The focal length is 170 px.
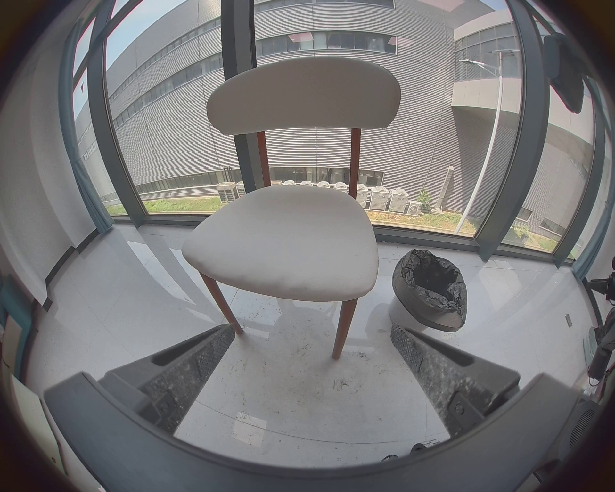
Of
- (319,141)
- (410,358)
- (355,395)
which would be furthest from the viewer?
(319,141)

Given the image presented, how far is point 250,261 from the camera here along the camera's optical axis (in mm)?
281

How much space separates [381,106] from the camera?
264mm

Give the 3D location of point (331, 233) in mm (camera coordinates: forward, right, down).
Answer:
(334, 49, -24)

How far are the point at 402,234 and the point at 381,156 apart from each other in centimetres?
47.0

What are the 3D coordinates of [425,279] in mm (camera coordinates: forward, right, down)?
(522, 432, 122)

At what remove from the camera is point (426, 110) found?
1.705 feet

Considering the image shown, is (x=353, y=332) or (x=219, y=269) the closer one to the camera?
(x=219, y=269)

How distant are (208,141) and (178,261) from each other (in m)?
0.736

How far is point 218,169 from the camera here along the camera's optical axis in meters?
0.884

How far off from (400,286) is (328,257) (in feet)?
1.142

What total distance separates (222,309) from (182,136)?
105.3 centimetres

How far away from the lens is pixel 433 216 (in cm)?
86.6

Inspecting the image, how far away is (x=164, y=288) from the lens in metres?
0.714

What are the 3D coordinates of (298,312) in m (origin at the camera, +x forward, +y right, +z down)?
(0.639, -0.034, 0.265)

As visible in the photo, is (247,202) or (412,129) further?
(412,129)

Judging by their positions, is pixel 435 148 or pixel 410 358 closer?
pixel 410 358

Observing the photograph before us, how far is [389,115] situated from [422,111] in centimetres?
54.5

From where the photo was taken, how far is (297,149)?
2.555 ft

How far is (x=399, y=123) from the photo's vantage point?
59.8 cm

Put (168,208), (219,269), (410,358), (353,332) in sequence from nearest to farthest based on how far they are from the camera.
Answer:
(410,358)
(219,269)
(353,332)
(168,208)

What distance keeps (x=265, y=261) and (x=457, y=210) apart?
114.7cm

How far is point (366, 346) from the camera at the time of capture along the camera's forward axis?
0.523 metres
